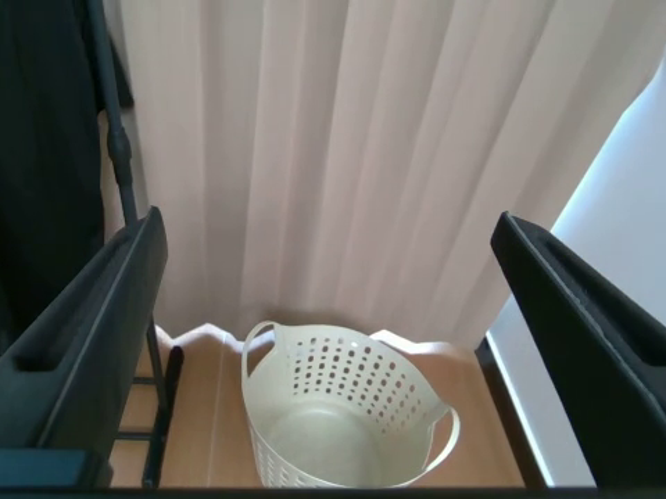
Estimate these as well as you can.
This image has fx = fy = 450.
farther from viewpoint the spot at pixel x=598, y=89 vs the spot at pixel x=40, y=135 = The spot at pixel x=598, y=89.
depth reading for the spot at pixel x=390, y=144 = 0.996m.
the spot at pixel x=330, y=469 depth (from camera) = 1.109m.
